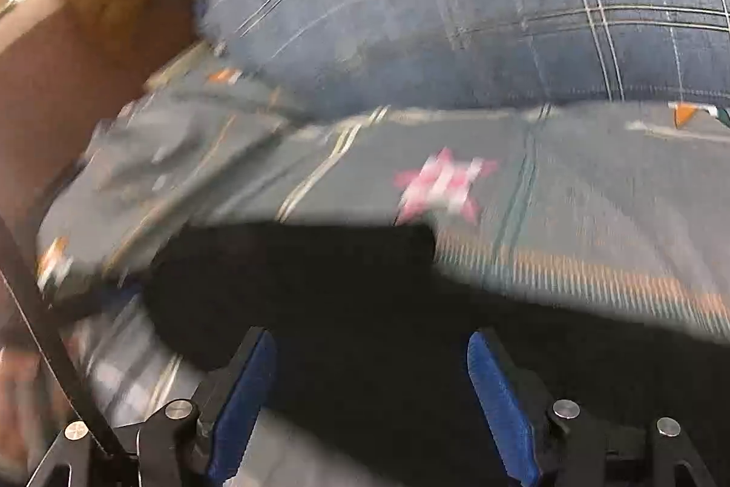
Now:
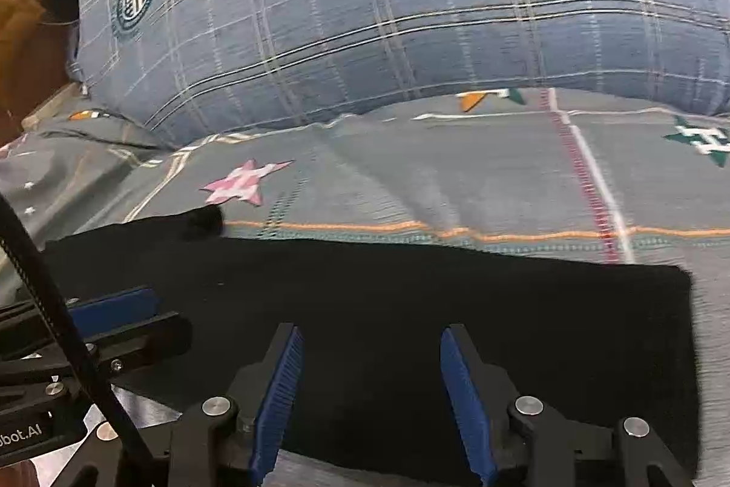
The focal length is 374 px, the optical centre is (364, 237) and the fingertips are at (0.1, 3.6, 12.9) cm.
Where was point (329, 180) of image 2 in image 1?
[561, 200]
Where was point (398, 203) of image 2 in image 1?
[650, 250]
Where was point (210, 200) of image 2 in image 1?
[407, 201]
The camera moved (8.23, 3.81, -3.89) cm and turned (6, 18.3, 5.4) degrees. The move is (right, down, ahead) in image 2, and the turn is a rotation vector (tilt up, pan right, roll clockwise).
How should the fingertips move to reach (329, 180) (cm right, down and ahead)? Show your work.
Same point in image 1: (561, 200)
Lens distortion: too large to triangulate
Depth ≈ 29.8 cm
Right of the camera = (x − centre x) × depth ÷ focal length = (329 − 364) × 29.8 ÷ 374 = -2.8 cm
Down from the camera = (y − centre y) × depth ÷ focal length = (180 − 237) × 29.8 ÷ 374 = -4.5 cm
Offset = (right, down, depth) − fingertips = (-2.8, -4.5, 29.8) − (0.1, 3.6, 12.9) = (-2.9, -8.1, 16.9) cm
Between the fingers? no
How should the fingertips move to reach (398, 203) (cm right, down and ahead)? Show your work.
Same point in image 1: (650, 250)
Lens distortion: too large to triangulate
Depth ≈ 24.9 cm
Right of the camera = (x − centre x) × depth ÷ focal length = (398 − 364) × 24.9 ÷ 374 = 2.3 cm
Down from the camera = (y − centre y) × depth ÷ focal length = (203 − 237) × 24.9 ÷ 374 = -2.3 cm
Offset = (right, down, depth) − fingertips = (2.3, -2.3, 24.9) − (0.1, 3.6, 12.9) = (2.2, -5.9, 12.0) cm
Between the fingers? no
